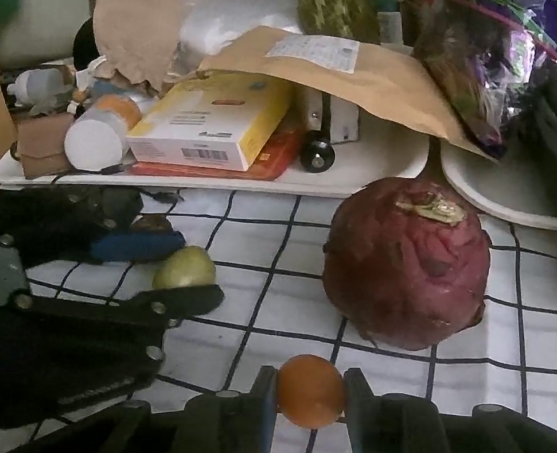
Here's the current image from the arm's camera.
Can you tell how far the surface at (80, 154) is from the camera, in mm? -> Somewhere near 328 millimetres.
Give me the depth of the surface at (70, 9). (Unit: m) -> It's 0.781 metres away.
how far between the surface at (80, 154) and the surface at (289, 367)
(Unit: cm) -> It comes to 27.5 centimetres.
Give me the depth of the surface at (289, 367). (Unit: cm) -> Estimated at 14.0 centimetres.
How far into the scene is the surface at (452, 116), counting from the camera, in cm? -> 27.3 centimetres or so.
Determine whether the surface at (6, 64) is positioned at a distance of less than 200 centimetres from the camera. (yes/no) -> Yes
